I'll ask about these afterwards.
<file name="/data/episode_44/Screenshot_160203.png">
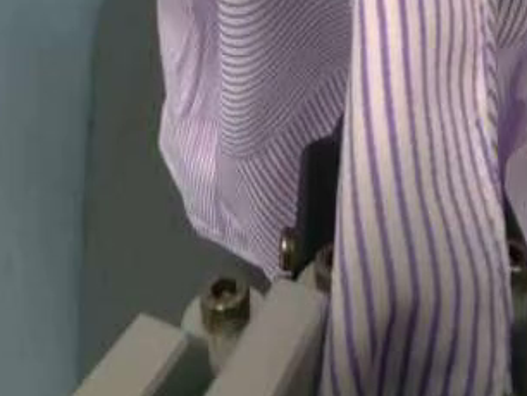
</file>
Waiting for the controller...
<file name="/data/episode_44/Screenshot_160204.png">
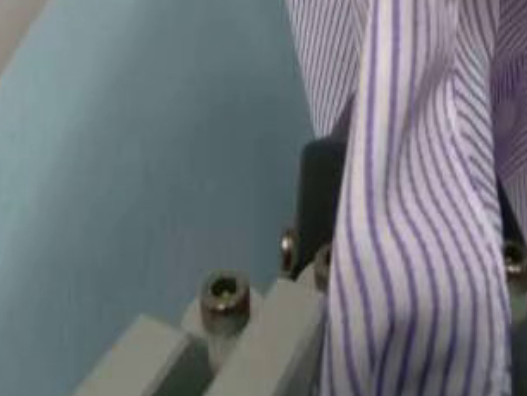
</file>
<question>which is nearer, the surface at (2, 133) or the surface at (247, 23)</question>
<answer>The surface at (2, 133)</answer>
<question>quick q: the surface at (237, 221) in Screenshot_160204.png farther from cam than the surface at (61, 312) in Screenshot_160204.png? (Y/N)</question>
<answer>Y</answer>
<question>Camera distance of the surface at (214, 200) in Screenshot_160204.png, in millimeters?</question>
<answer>Around 632 millimetres</answer>
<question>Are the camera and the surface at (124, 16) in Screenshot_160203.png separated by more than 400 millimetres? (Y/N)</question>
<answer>Y</answer>
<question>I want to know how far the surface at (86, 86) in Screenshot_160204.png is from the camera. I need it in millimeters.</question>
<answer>Around 507 millimetres</answer>
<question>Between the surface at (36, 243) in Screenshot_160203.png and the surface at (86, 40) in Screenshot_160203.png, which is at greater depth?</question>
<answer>The surface at (86, 40) in Screenshot_160203.png</answer>
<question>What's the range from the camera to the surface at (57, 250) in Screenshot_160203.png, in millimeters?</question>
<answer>Around 643 millimetres</answer>
